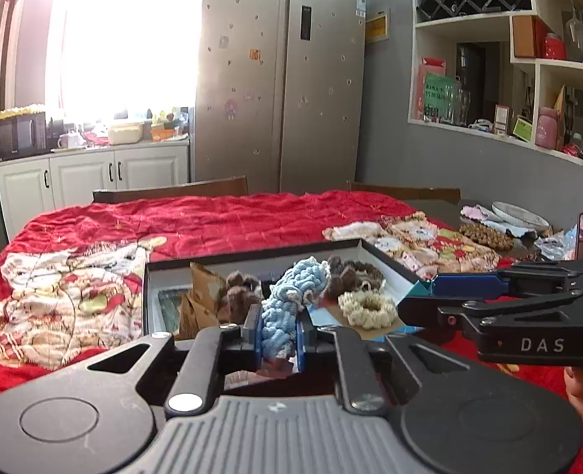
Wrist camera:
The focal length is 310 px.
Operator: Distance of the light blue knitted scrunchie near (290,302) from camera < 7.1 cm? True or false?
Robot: false
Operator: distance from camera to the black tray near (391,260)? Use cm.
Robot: I'd estimate 42.1 cm.
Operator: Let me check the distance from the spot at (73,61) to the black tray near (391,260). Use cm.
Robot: Just about 249.0 cm.
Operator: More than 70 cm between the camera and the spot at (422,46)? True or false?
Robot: true
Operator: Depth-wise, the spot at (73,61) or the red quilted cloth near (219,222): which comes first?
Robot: The red quilted cloth near (219,222), I think.
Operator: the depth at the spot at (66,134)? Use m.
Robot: I'd say 1.580 m.
